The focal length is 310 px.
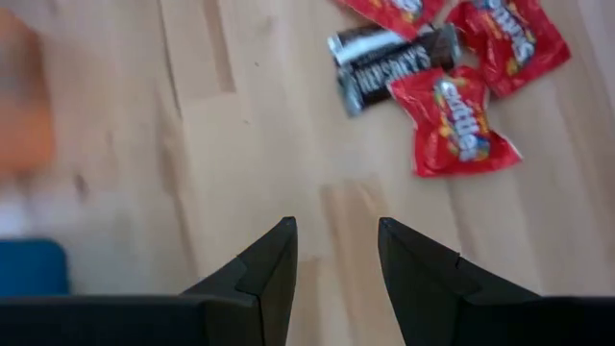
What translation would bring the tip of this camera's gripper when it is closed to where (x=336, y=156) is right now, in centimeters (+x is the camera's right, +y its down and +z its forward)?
(0.9, -3.3, 11.0)

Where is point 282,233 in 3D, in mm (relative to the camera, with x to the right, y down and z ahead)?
(-8, 17, 91)

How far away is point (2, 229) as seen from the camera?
228 millimetres

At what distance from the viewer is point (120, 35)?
9.15 inches

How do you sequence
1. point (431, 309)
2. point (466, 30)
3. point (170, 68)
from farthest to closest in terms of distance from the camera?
point (170, 68), point (466, 30), point (431, 309)

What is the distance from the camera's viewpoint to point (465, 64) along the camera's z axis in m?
0.22

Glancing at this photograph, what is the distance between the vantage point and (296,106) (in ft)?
0.73

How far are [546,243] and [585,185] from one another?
48 mm

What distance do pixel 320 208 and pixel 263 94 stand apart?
91mm

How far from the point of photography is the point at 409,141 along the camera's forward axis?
0.715ft

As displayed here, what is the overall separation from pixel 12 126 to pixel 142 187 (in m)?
0.08

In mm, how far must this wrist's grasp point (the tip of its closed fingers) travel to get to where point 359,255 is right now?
114

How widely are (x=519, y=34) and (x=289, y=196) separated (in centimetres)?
19.0

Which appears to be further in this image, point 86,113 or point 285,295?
point 86,113

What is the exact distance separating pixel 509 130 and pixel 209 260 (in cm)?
23.0

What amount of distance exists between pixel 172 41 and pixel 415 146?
0.19 m

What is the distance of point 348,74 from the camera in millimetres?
212

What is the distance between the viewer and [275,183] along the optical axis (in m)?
0.22

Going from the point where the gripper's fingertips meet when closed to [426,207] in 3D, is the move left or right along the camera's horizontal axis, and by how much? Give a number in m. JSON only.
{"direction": "right", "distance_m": 0.070}

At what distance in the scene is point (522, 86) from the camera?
8.32 inches

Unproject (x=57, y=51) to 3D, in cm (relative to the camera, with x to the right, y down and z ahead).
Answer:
(-19.2, -9.4, 23.4)

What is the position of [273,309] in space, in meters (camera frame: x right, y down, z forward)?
(-0.008, 0.030, 0.069)

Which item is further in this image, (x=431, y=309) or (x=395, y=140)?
(x=395, y=140)

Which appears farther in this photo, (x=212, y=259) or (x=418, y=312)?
(x=212, y=259)

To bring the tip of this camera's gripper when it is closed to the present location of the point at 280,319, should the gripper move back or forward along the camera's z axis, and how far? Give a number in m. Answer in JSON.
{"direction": "back", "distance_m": 0.033}

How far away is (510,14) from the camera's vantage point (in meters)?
0.20

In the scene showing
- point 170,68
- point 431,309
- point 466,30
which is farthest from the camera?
point 170,68
